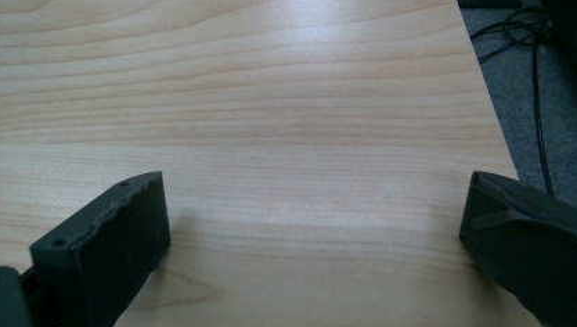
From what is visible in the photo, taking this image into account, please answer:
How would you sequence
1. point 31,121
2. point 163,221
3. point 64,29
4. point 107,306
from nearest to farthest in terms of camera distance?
1. point 107,306
2. point 163,221
3. point 31,121
4. point 64,29

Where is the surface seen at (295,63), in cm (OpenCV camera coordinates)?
(0.3, -4.4, 13.0)

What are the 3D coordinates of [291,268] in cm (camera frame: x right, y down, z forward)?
(0.1, 3.2, 9.3)

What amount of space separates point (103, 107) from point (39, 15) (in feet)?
0.232

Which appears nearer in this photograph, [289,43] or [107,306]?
[107,306]

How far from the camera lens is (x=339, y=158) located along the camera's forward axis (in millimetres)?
110

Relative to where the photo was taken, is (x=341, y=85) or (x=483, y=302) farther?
(x=341, y=85)

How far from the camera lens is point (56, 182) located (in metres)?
0.106

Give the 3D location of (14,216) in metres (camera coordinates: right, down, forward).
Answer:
(-0.092, 0.018, 0.100)

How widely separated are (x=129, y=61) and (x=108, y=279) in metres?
0.103

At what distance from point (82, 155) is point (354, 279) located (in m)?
0.106

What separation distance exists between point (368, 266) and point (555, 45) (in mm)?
1429

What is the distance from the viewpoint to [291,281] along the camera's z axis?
91mm

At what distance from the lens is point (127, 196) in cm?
7.0

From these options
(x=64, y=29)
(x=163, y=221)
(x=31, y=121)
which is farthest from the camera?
(x=64, y=29)

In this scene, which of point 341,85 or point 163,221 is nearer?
point 163,221

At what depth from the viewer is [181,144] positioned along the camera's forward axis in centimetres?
11.2

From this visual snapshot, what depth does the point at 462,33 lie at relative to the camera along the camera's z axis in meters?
0.139

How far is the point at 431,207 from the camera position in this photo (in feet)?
0.335

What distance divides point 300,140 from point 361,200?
31 millimetres

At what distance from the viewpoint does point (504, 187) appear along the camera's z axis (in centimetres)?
7.4

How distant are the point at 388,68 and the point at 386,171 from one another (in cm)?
4.9

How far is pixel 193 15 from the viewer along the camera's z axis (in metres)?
0.144
